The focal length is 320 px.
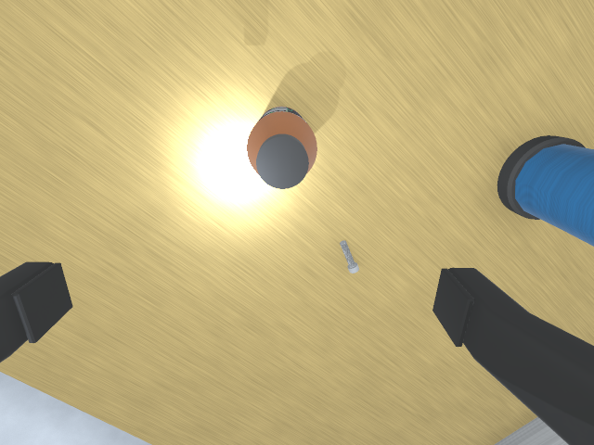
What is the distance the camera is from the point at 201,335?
0.422m

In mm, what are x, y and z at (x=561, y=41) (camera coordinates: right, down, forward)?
(254, -175, 311)

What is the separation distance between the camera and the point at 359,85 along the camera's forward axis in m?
0.317

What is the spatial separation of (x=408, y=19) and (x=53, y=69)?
13.09 inches

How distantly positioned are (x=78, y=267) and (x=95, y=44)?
0.792 ft

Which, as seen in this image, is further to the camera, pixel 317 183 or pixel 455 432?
pixel 455 432

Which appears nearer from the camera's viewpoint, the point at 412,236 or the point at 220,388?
the point at 412,236

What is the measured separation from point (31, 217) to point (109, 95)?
165 mm

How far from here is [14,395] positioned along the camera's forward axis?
1.458 feet

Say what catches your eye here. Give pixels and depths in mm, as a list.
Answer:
- bolt [349,258]: 378 mm
- bottle [281,150]: 181 mm

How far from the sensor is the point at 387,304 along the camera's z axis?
16.43 inches

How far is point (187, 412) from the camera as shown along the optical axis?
1.551ft

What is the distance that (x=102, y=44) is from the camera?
0.294 metres

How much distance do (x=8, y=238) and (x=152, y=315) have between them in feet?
0.582

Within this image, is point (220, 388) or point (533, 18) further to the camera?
point (220, 388)

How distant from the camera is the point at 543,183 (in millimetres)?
306

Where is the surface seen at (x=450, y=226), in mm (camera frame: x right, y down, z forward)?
(181, 5, 380)

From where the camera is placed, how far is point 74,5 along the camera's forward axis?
0.282 metres
